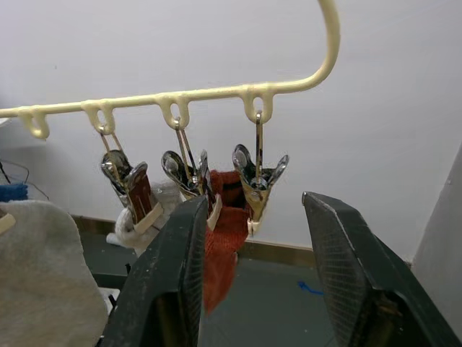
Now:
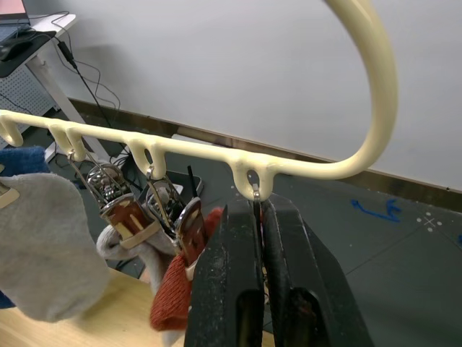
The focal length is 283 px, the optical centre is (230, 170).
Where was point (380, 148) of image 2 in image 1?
moved
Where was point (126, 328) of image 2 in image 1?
out of view
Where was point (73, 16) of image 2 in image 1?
[7, 116]
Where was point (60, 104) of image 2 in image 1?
out of view
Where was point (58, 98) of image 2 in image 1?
out of view
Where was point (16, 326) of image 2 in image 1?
out of view
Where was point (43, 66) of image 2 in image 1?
out of view
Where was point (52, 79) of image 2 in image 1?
out of view
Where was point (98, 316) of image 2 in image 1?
out of view
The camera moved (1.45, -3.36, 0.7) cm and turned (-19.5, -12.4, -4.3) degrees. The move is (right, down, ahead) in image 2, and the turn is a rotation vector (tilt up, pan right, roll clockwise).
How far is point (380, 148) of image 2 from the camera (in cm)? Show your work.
Match in image 1: it moved, so can't triangulate
Depth by eye ≈ 7.1 cm
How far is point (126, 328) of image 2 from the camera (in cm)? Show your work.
Match in image 1: out of view, so can't triangulate
Depth by eye ≈ 32.6 cm
